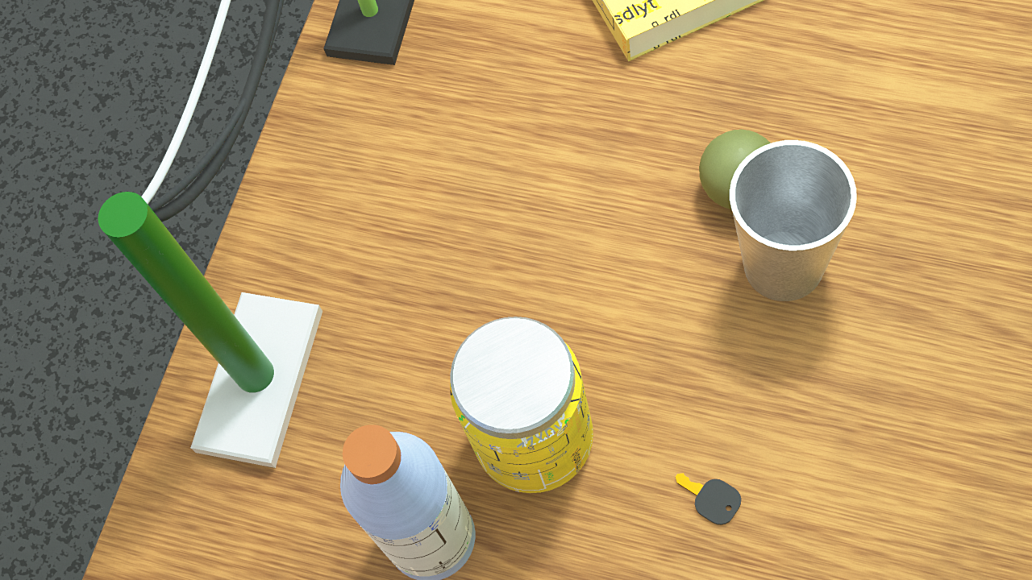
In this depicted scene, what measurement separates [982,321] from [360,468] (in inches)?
17.62

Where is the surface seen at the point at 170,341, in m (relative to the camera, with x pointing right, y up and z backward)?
(-0.510, -0.076, -2.039)

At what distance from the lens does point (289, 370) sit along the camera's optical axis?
96.6 centimetres

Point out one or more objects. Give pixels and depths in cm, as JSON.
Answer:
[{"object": "jar", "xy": [522, 403], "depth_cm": 81.9}, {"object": "key", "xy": [713, 499], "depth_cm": 90.4}]

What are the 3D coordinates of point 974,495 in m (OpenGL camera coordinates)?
(0.294, -0.132, -0.888)

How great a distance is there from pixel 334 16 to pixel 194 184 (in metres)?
0.31

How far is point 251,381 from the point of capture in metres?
0.94

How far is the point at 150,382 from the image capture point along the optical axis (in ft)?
6.61

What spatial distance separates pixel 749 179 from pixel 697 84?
15.9 centimetres

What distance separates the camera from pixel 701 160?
971 mm

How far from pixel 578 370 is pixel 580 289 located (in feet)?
0.48

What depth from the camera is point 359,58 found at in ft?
3.54

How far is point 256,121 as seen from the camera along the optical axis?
218.0 centimetres

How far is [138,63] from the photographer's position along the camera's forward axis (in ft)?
7.40

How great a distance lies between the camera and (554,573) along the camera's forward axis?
900 millimetres

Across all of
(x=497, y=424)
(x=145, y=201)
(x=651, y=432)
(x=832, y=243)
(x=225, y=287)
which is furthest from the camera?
(x=225, y=287)

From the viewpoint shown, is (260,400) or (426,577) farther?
(260,400)

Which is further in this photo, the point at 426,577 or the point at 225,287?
the point at 225,287
